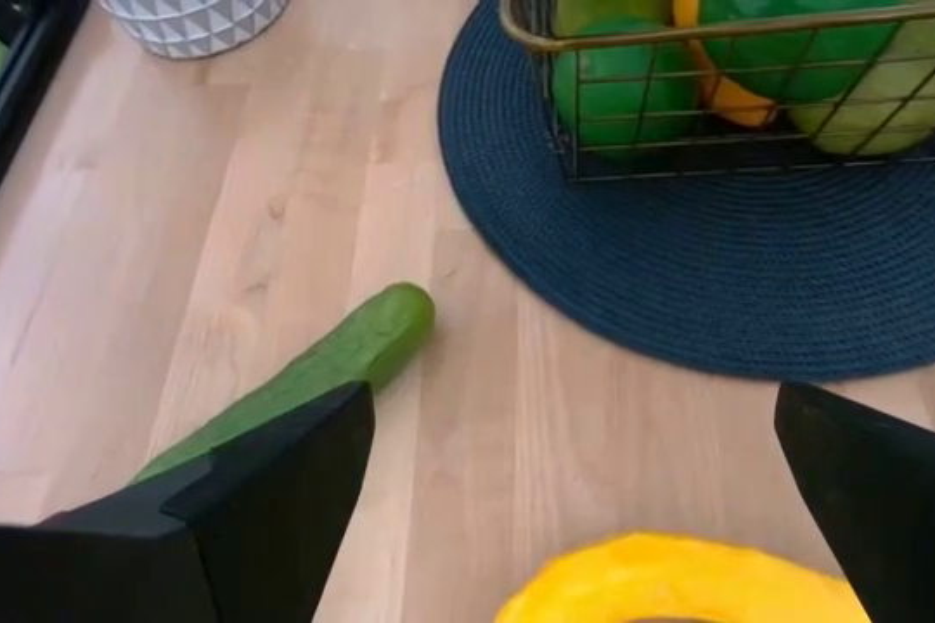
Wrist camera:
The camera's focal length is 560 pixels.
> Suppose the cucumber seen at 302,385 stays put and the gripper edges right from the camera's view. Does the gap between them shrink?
No
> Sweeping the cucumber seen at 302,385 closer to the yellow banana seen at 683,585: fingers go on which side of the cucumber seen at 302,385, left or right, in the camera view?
Left
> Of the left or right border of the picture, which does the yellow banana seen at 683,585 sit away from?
Left
